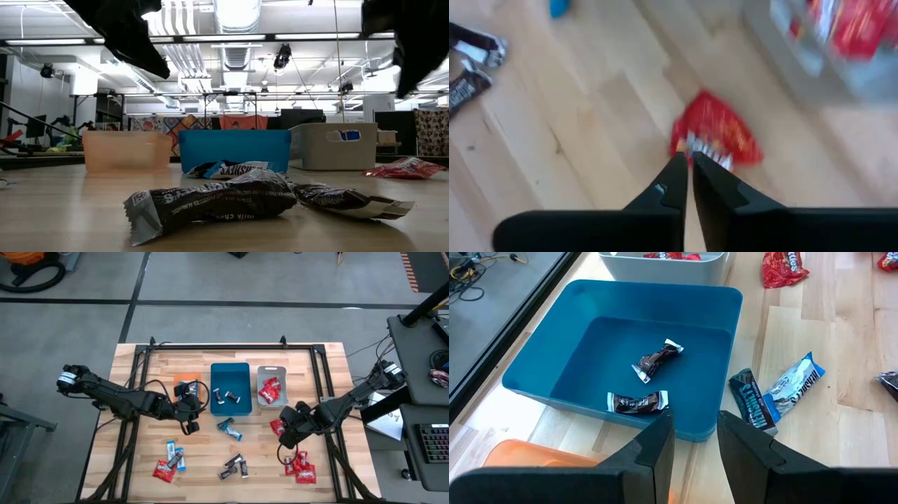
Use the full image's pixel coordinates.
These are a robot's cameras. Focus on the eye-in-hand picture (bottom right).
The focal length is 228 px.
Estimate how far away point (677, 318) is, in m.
0.337
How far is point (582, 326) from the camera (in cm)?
36.6
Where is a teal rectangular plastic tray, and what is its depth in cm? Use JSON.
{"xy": [575, 335], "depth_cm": 35.5}
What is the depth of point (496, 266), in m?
2.256
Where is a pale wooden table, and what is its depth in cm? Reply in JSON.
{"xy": [829, 441], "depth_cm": 23.6}
